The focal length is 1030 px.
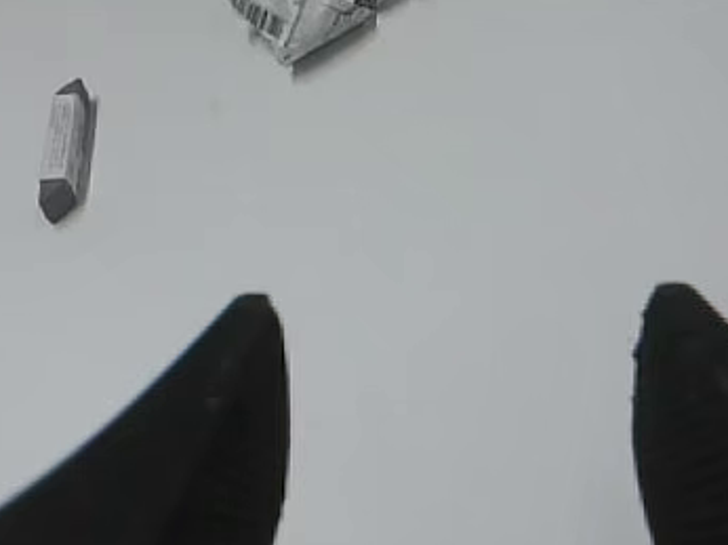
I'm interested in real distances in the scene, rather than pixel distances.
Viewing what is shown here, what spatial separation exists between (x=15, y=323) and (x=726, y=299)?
0.252 m

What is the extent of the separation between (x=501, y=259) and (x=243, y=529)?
28.3 cm

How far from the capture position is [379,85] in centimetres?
43.0

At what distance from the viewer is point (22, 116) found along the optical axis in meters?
0.434

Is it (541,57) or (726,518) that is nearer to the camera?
(726,518)

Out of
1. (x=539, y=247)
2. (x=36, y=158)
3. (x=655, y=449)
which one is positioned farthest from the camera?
(x=36, y=158)

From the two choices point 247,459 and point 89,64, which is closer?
point 247,459

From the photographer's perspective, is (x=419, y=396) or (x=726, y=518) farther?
(x=419, y=396)

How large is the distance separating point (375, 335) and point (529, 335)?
0.177ft

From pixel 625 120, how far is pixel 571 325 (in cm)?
9.9

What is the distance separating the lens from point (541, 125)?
0.413m

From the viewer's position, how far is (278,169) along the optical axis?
1.346 feet

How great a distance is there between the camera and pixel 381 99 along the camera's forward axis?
426mm

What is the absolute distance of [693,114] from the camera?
0.410 meters

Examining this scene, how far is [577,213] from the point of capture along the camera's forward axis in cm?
38.8

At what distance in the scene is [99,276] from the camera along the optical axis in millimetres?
391

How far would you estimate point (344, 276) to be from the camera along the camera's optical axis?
0.382 m

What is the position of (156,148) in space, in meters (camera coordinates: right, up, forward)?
(-0.082, 0.050, 0.421)

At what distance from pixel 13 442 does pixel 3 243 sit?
0.081 meters

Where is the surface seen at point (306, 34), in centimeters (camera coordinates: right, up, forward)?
(-2.5, 10.2, 44.0)

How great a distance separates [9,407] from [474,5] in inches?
9.75

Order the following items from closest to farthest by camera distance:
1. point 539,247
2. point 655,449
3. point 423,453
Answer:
point 655,449, point 423,453, point 539,247

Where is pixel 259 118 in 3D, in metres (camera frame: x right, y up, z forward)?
(-0.043, 0.063, 0.425)
